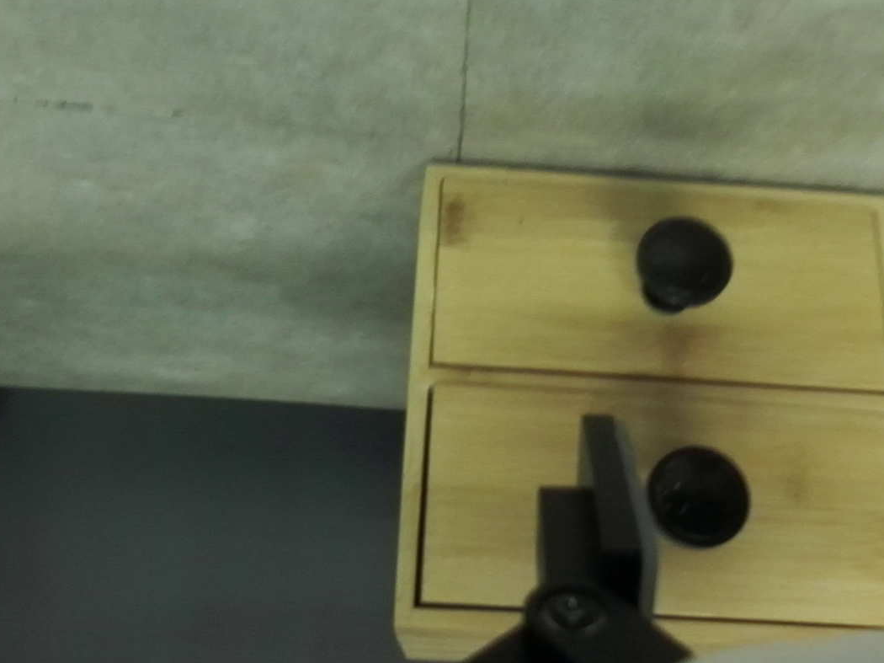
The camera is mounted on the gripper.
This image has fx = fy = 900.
Verify: width of the round black knob at (684,258) > 7 cm?
Options: No | Yes
-> No
Check the length of the small drawer at (544,308).
Options: 7 cm | 15 cm
-> 15 cm
Distance of the round black knob at (684,258) relative to the small drawer at (544,308)?
Options: 5 cm | 9 cm
-> 5 cm
